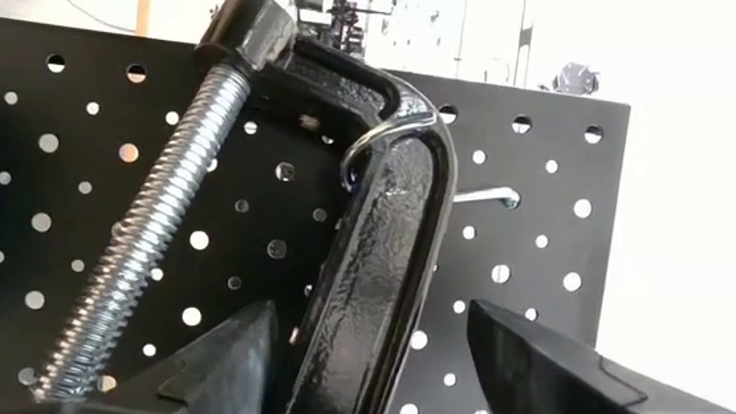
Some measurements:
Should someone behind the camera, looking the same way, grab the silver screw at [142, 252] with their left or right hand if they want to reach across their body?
Right.
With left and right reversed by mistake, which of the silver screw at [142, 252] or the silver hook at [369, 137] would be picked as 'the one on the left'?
The silver hook.
